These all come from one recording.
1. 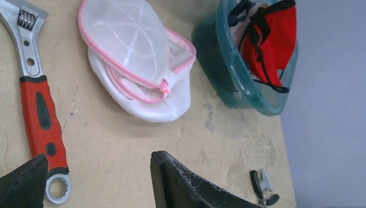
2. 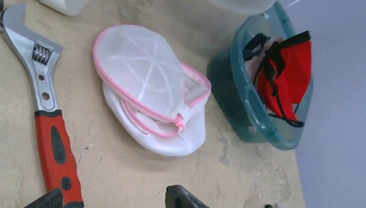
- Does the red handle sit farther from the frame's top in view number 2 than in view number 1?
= yes
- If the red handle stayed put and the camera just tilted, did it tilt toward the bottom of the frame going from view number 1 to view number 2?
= no
